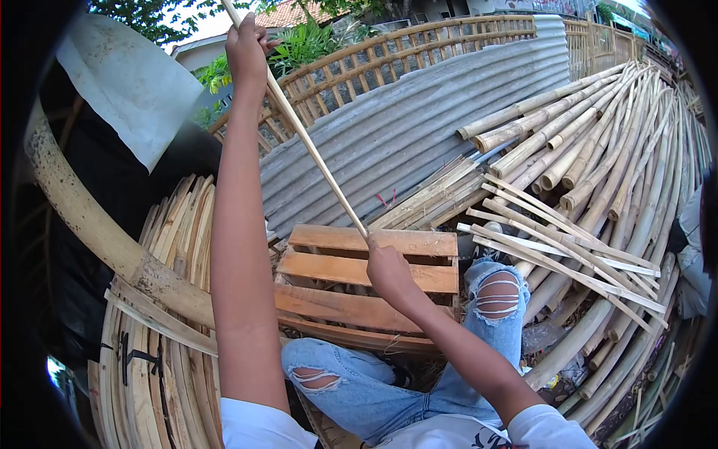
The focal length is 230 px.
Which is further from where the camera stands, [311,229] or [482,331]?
[311,229]

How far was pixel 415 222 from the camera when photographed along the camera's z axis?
3.237 ft

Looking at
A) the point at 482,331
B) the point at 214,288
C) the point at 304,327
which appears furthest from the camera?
the point at 304,327

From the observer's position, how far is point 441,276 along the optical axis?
2.103 ft

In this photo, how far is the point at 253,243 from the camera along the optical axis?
0.716 feet

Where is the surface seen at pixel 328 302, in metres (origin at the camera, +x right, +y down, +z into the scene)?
(-0.112, 0.237, 0.631)

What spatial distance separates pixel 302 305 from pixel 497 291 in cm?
53.3

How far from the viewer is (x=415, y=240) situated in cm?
73.1

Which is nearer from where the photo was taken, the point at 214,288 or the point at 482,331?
the point at 214,288

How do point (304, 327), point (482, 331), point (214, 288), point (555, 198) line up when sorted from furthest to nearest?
1. point (555, 198)
2. point (304, 327)
3. point (482, 331)
4. point (214, 288)

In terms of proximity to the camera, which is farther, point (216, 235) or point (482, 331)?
point (482, 331)

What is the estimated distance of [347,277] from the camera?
702mm

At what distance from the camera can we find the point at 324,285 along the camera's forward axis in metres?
1.066

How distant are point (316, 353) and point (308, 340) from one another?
3.9 cm

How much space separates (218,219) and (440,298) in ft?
3.027

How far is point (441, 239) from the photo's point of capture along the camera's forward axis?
2.344ft

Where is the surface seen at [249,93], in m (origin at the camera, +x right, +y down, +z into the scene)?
(-0.134, -0.144, 0.205)

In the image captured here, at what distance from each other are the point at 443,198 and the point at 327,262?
21.80 inches

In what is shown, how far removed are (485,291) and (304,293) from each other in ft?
1.661

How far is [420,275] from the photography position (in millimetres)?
654

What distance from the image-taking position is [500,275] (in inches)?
15.77

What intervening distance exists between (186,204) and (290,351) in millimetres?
779

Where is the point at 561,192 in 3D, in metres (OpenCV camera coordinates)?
(0.857, -0.126, 0.740)
